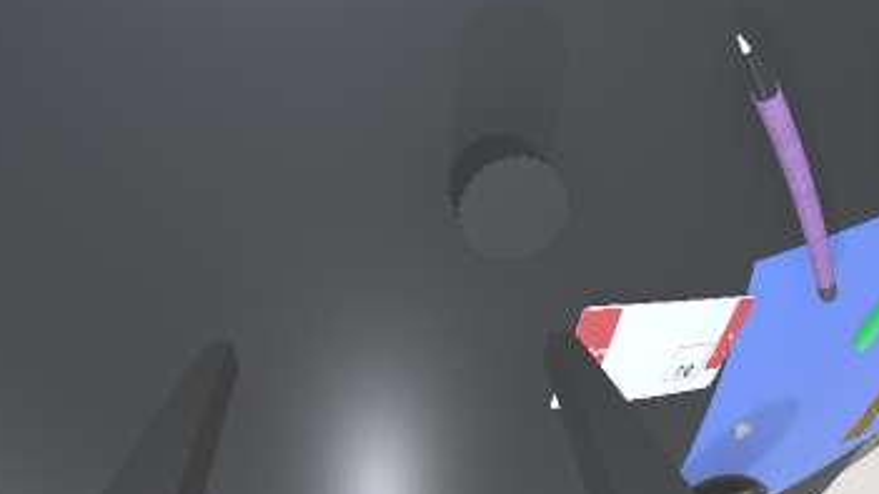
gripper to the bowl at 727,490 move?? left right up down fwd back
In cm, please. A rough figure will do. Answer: Right 21 centimeters, then down 16 centimeters, then forward 2 centimeters.
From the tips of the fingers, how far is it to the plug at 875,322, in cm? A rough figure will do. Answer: Approximately 29 centimeters.
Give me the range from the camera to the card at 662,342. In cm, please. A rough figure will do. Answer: Approximately 15 centimeters.
